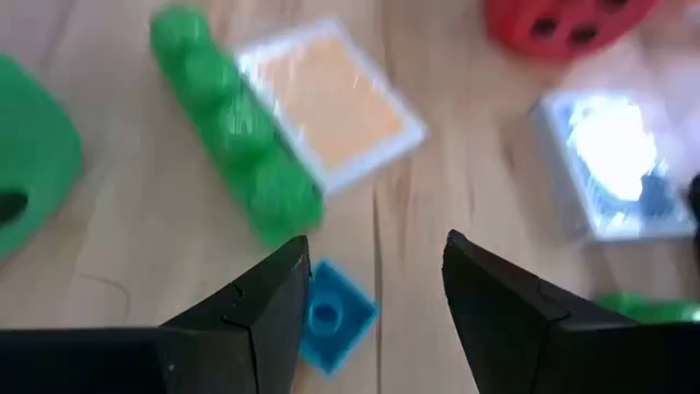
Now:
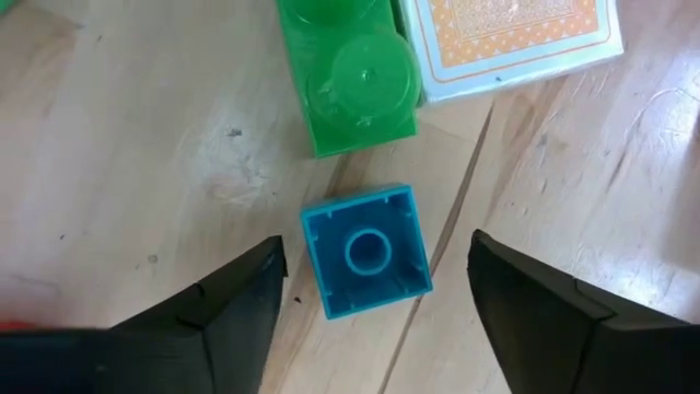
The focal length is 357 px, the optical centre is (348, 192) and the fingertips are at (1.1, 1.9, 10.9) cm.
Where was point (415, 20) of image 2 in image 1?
[302, 149]
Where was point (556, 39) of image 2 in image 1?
[385, 138]
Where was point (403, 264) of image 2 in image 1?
[355, 308]
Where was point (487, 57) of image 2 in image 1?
[350, 158]
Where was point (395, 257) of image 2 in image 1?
[346, 309]
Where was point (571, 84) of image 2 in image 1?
[416, 161]
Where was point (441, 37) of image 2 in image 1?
[319, 154]
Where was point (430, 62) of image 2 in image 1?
[317, 169]
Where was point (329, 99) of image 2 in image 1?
[263, 198]
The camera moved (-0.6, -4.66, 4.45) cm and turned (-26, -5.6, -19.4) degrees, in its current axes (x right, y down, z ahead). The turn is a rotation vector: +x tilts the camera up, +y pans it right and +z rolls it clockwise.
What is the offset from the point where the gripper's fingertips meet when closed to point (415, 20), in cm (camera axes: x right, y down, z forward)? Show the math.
Same point in image 1: (302, 149)
Lens distortion: small
Corrected for the turn = (302, 149) rotated by (26, 5.6, 19.4) degrees = (383, -44)
Disparity in y = -44 - 20 = -64 px
Pixels from centre = -44 - 192 = -236 px
Depth = (focal length * move down - pixels from centre * move ahead) / disparity = (357 * (-4.66) - (-236) * 4.45) / (-64) = (-1663.62 - (-1050.2)) / (-64) = -613.42 / (-64) = 9.6 cm
Right of the camera = (x - centre x) * depth / focal length = (415 - 348) * 9.6 / 357 = 1.8 cm
Down from the camera = (y - centre y) * depth / focal length = (20 - 192) * 9.6 / 357 = -4.6 cm
Offset = (right, down, depth) - fingertips = (1.8, -4.6, 9.6) - (1.1, 1.9, 10.9) = (0.7, -6.5, -1.3) cm
Between the fingers? no
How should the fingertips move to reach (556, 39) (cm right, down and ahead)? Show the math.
Same point in image 1: (385, 138)
Lens distortion: small
Corrected for the turn = (385, 138) rotated by (26, 5.6, 19.4) degrees = (482, -26)
Disparity in x = 482 - 556 = -74 px
Pixels from centre = 482 - 348 = 134 px
Depth = (focal length * move right - pixels from centre * move ahead) / disparity = (357 * (-0.6) - 134 * 4.45) / (-74) = (-214.2 - 596.3) / (-74) = -810.5 / (-74) = 11.0 cm
Right of the camera = (x - centre x) * depth / focal length = (556 - 348) * 11.0 / 357 = 6.4 cm
Down from the camera = (y - centre y) * depth / focal length = (39 - 192) * 11.0 / 357 = -4.7 cm
Offset = (right, down, depth) - fingertips = (6.4, -4.7, 11.0) - (1.1, 1.9, 10.9) = (5.3, -6.6, 0.1) cm
Between the fingers? no
